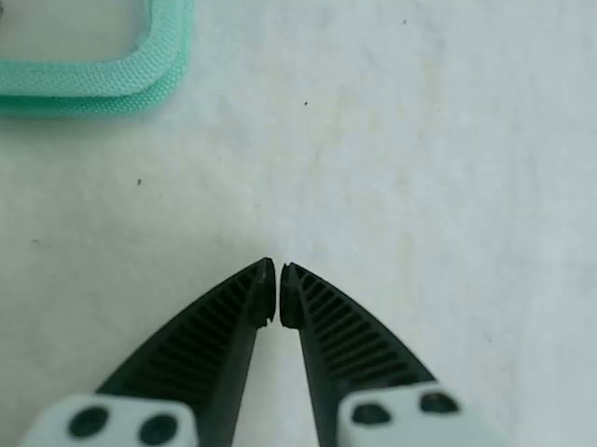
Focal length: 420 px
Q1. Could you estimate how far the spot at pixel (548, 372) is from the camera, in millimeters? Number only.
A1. 166

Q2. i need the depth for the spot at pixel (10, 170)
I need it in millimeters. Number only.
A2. 153

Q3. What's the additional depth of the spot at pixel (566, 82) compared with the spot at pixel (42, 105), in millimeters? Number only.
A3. 23

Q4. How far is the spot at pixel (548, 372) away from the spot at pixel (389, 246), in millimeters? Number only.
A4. 80

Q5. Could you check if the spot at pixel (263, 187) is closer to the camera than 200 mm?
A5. yes

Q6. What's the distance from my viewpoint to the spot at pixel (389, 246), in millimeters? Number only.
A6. 166

